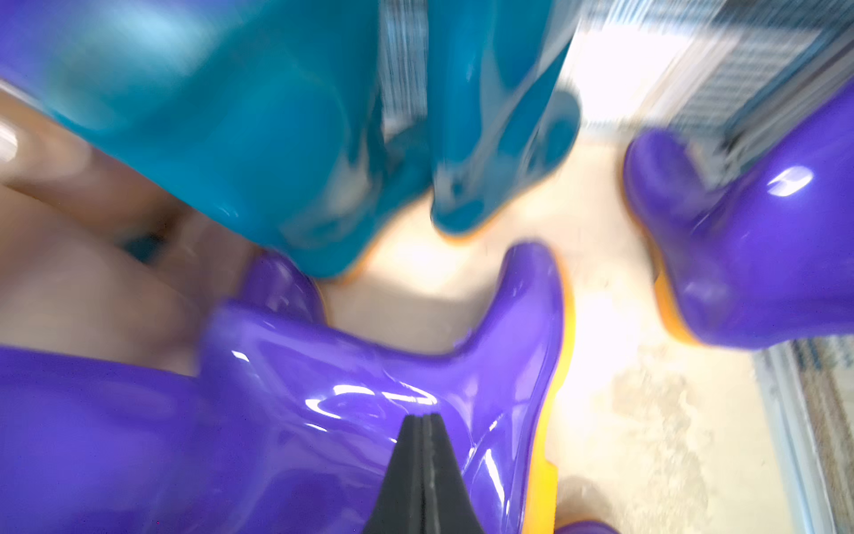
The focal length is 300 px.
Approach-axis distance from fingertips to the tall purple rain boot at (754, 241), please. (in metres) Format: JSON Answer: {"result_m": 0.147}
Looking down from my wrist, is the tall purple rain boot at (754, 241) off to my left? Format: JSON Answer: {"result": false}
